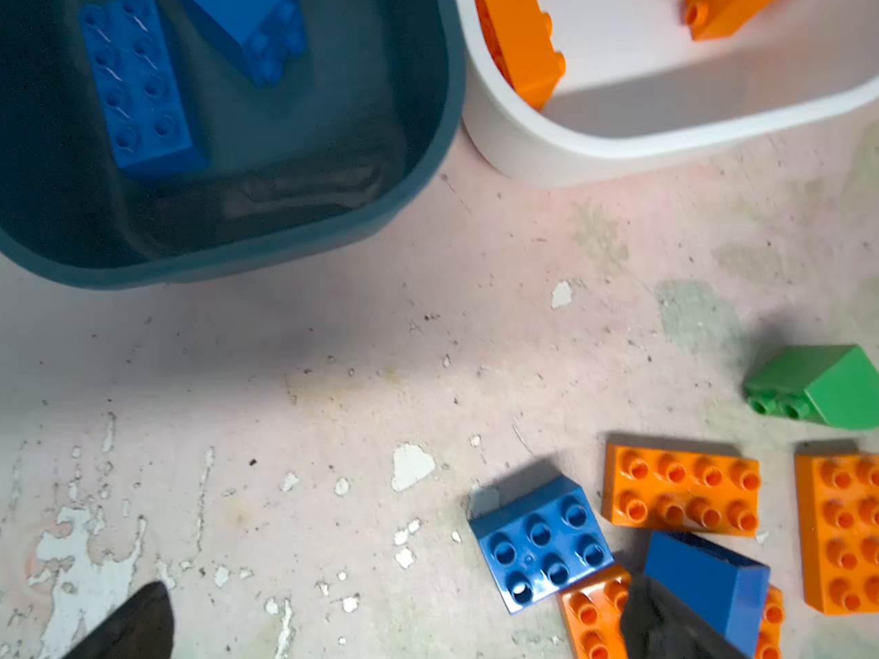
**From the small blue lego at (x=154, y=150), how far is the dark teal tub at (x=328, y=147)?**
The small blue lego at (x=154, y=150) and the dark teal tub at (x=328, y=147) sit about 71 millimetres from each other.

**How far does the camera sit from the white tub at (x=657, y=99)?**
Seen from the camera, the white tub at (x=657, y=99) lies at a depth of 213 millimetres.

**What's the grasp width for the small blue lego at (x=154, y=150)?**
Side to side, the width of the small blue lego at (x=154, y=150) is about 31 millimetres.

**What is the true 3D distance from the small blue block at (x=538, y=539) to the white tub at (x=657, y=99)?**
The actual distance between the small blue block at (x=538, y=539) and the white tub at (x=657, y=99) is close to 192 millimetres.

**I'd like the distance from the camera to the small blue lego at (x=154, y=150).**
The range from the camera to the small blue lego at (x=154, y=150) is 187 millimetres.

